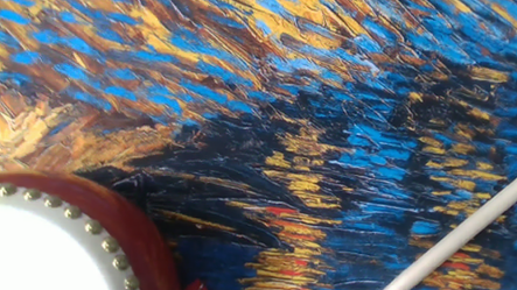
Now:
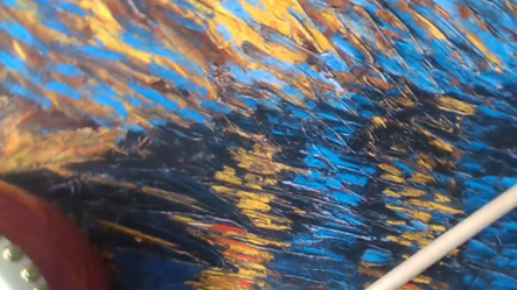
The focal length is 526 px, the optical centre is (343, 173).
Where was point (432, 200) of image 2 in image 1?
[474, 169]
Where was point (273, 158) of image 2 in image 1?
[318, 140]
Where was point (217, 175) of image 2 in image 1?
[267, 160]
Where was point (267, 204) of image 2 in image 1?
[316, 184]
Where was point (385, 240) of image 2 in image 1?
[432, 211]
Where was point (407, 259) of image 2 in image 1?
[454, 229]
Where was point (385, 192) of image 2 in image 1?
[428, 164]
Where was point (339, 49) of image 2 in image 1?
[370, 32]
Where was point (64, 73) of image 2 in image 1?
[121, 78]
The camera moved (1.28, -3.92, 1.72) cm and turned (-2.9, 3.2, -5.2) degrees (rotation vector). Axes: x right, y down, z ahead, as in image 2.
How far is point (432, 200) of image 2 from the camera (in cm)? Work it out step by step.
Match in image 1: (474, 169)
Lens distortion: small
Corrected for the turn = (474, 169) rotated by (2.9, -3.2, 5.2) degrees = (444, 153)
Shift in y = 153 - 200 = -47 px
Pixels from centre = 153 - 173 = -20 px
Depth = (focal length × move down - pixels from centre × move ahead) / shift = (526 × (-3.92) - (-20) × 1.72) / (-47) = (-2061.92 - (-34.4)) / (-47) = -2027.52 / (-47) = 43.1 cm
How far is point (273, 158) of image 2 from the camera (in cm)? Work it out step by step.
Match in image 1: (318, 140)
Lens distortion: small
Corrected for the turn = (318, 140) rotated by (2.9, -3.2, 5.2) degrees = (293, 110)
Shift in y = 110 - 158 = -48 px
Pixels from centre = 110 - 173 = -63 px
Depth = (focal length × move down - pixels from centre × move ahead) / shift = (526 × (-3.92) - (-63) × 1.72) / (-48) = (-2061.92 - (-108.36)) / (-48) = -1953.56 / (-48) = 40.7 cm
